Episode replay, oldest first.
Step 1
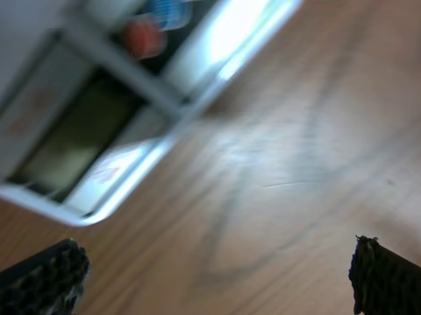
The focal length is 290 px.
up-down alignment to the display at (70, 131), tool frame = 3.1 centimetres up
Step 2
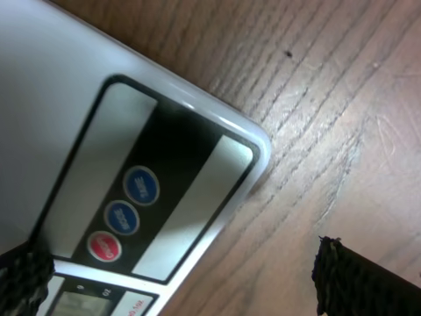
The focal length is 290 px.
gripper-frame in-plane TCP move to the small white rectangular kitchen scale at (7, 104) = 4.5 centimetres to the left, 5.2 centimetres up
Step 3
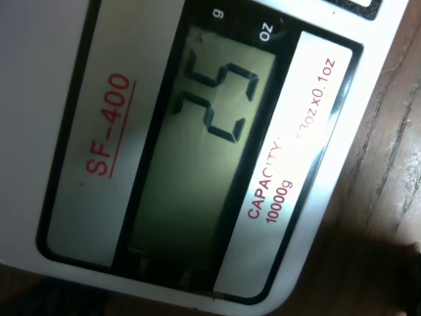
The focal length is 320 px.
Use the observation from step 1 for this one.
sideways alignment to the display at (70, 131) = 6.1 centimetres to the left
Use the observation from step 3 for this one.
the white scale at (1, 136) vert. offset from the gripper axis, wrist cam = 4.8 centimetres up
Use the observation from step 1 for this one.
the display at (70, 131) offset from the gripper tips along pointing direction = 3.8 centimetres
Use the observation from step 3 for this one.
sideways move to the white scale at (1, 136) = 5.5 centimetres to the left
